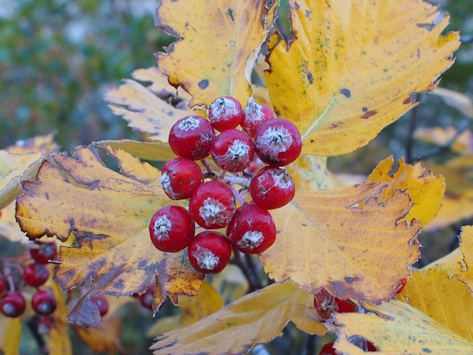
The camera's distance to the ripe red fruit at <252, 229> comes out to 0.181 m.
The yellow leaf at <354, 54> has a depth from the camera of 0.206 m.
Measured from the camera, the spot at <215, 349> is 0.197 m away.
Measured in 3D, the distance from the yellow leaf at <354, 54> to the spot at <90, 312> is 0.092 m.
